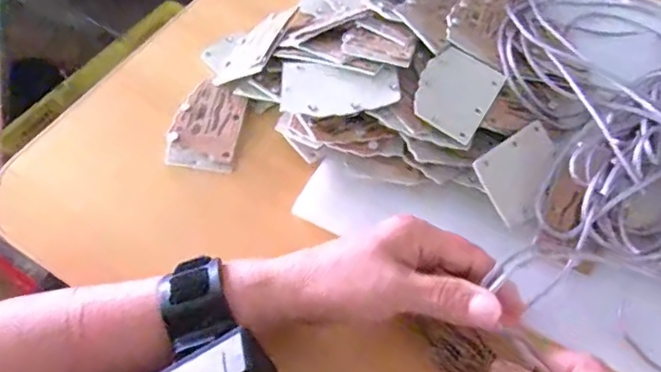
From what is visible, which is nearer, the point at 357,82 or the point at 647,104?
the point at 357,82

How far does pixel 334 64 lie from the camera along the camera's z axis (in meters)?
0.378

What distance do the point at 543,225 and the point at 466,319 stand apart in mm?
133

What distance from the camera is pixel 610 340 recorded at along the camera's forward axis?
13.15 inches

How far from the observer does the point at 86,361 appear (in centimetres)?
26.8

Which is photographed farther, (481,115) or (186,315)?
(481,115)

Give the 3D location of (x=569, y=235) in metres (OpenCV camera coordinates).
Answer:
(0.166, 0.035, 0.354)

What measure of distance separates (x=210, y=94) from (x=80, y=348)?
0.727 feet

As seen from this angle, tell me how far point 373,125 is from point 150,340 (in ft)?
0.665

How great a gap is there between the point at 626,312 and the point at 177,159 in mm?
335

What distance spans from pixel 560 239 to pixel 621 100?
0.144m

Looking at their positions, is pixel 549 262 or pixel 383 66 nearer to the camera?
pixel 549 262

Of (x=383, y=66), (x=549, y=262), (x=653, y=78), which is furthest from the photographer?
(x=653, y=78)

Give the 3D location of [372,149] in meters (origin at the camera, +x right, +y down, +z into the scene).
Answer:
(0.030, -0.027, 0.367)

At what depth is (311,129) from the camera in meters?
0.365

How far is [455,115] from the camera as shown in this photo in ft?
1.210

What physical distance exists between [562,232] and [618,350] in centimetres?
8.3

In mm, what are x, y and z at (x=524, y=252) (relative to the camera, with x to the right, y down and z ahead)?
(132, 45, 347)

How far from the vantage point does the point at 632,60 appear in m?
0.454

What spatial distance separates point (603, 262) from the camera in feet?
1.131

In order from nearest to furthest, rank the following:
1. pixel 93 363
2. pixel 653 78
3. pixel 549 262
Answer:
pixel 93 363 → pixel 549 262 → pixel 653 78

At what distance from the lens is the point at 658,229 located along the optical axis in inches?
14.15

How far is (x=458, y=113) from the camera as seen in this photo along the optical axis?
1.216 ft
